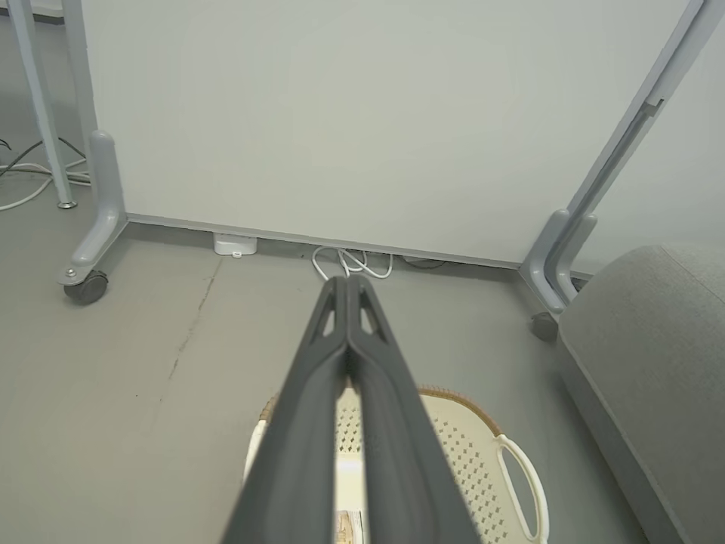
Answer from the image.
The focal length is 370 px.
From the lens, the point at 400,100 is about 65.4 centimetres away.
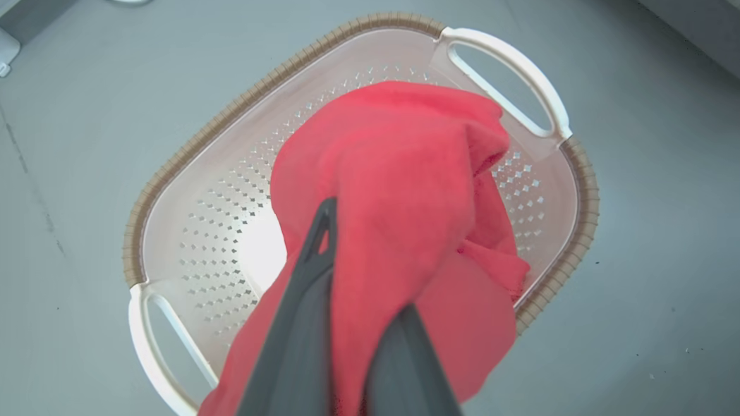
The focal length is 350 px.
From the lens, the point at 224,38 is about 43.9 centimetres away.
